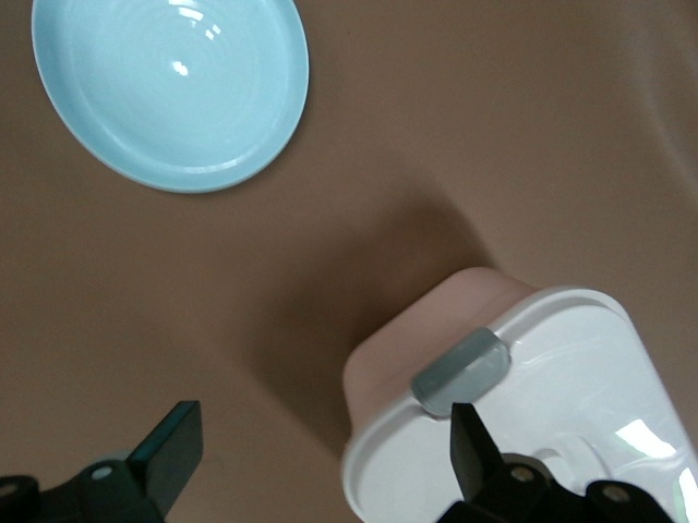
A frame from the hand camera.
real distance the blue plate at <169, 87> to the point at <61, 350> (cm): 24.1
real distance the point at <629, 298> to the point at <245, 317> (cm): 42.7
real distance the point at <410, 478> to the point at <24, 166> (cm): 36.3
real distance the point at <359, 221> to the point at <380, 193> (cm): 3.2
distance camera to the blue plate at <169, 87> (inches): 12.5
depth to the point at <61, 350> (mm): 362
